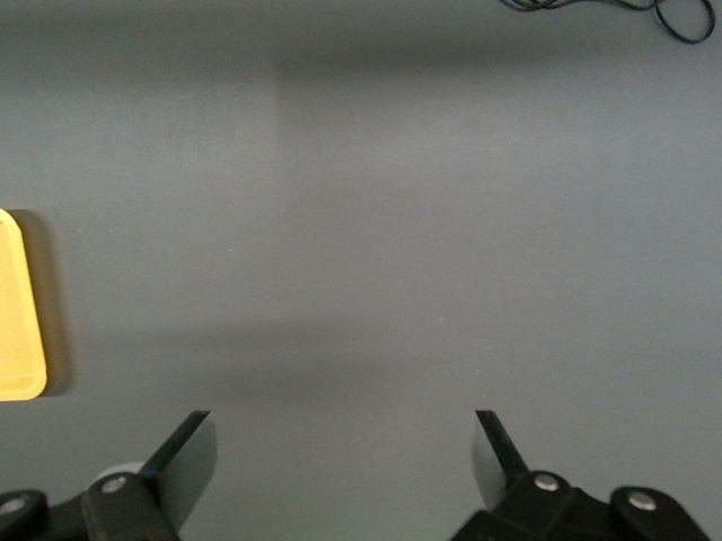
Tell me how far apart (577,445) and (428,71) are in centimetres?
53.9

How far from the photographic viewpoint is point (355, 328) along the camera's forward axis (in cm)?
58.8

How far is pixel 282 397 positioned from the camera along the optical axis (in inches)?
23.97

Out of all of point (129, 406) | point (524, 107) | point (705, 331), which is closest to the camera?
point (524, 107)

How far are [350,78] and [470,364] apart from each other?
15.85 inches

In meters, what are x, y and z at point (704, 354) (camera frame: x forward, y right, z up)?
(0.575, 0.453, -0.109)

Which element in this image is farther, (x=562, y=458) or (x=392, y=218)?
(x=562, y=458)

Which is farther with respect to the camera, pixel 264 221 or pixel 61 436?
pixel 61 436

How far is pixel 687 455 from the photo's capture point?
0.599 metres

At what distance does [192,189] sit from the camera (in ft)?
1.861

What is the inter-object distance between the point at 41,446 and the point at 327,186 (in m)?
0.570

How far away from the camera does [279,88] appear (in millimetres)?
543

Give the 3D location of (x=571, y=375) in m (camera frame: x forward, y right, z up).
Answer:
(0.587, 0.280, -0.140)

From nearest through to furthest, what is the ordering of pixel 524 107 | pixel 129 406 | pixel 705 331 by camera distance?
pixel 524 107, pixel 705 331, pixel 129 406

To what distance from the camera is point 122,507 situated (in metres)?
0.098

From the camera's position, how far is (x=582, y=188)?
0.547 meters

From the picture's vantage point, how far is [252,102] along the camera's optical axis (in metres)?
0.547

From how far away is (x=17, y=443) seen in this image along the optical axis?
0.638 m

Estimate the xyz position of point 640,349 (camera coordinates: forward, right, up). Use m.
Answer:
(0.577, 0.369, -0.104)

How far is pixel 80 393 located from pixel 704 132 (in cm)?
89.9

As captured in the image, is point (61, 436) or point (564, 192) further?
point (61, 436)

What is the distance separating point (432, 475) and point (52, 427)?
0.556m

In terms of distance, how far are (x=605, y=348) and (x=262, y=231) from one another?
481mm
